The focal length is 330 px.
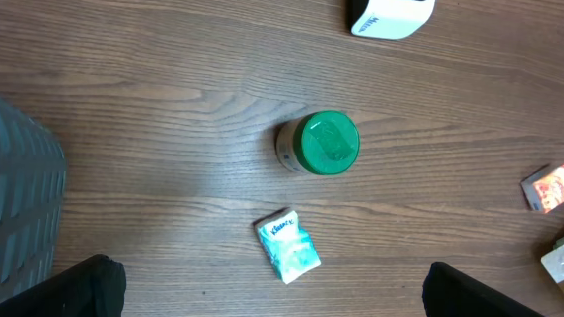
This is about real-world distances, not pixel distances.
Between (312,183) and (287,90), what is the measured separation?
4.74 inches

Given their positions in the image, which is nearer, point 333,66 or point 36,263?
point 36,263

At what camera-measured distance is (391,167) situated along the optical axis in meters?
0.45

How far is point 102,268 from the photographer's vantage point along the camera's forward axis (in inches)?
3.38

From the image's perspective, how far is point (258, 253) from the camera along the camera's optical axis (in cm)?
39.1

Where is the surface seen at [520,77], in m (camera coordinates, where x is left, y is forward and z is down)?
(-0.379, 0.527, -0.129)

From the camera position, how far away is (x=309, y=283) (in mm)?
412

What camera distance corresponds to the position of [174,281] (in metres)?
0.36

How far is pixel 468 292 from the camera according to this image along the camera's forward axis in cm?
7.8

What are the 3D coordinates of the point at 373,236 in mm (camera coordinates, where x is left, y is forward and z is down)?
(-122, 441, 105)

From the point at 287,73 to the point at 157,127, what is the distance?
16.9cm

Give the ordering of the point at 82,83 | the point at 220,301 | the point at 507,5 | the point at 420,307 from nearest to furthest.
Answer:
the point at 82,83 < the point at 220,301 < the point at 420,307 < the point at 507,5

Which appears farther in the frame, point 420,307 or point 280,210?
point 420,307

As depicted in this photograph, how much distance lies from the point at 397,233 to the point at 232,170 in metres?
0.25

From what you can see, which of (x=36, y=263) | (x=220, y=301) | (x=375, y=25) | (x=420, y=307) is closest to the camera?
(x=36, y=263)

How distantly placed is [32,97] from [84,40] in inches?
3.10

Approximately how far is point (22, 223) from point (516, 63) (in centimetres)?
65.6

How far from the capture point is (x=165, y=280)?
0.36 meters

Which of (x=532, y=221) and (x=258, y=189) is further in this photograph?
(x=532, y=221)

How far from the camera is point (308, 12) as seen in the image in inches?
16.30

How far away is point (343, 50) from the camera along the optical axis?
42.9 centimetres

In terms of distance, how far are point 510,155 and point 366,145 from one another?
0.26 meters

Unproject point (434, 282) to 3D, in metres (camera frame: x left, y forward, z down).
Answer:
(-0.043, 0.092, 0.035)
